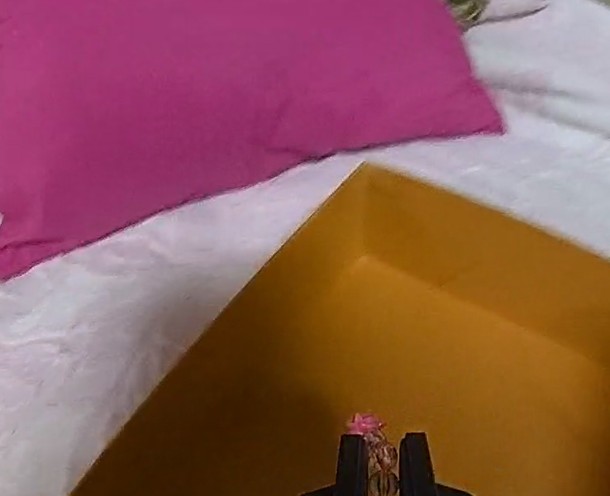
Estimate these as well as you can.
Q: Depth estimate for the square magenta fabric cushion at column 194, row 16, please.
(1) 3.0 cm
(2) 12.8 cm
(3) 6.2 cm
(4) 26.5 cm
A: 4
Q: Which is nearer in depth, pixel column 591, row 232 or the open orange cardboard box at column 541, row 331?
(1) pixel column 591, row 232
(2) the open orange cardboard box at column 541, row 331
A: 2
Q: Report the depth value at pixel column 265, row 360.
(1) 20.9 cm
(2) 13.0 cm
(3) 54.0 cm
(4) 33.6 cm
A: 1
